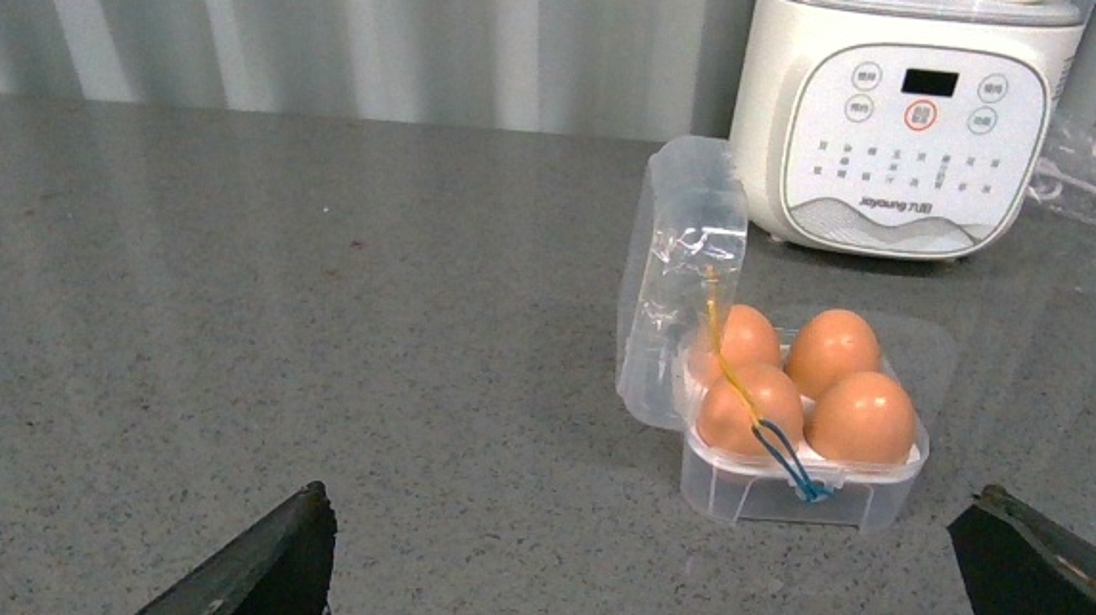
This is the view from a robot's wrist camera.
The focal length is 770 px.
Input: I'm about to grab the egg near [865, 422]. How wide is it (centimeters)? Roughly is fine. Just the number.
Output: 4
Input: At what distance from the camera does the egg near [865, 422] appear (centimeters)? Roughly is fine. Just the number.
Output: 30
